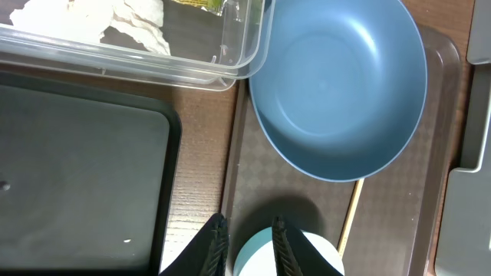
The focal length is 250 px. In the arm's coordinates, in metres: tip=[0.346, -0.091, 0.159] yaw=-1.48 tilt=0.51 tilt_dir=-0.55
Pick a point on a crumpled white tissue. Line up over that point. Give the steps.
Crumpled white tissue: at (131, 22)
Where the gripper would land: (195, 162)
Offset right in the picture: about -0.054 m
Offset up in the picture: about 0.121 m
Picture right, in the arm's axes = (cos(yaw), sin(yaw)) = (cos(-1.48), sin(-1.48)) = (0.091, -0.996)
Picture up, in the arm's axes = (-sin(yaw), cos(yaw)) = (0.996, 0.091)
Move = offset right * picture right + offset up * picture up = -0.054 * (0.091, -0.996) + 0.121 * (0.996, 0.091) = (0.116, 0.065) m
Goal = tip + move = (0.346, -0.091) + (0.116, 0.065) = (0.462, -0.026) m
Distance to move = sqrt(0.116^2 + 0.065^2) = 0.133 m
Lined up before moving (within 0.02 m)? 0.133 >= 0.02, so no
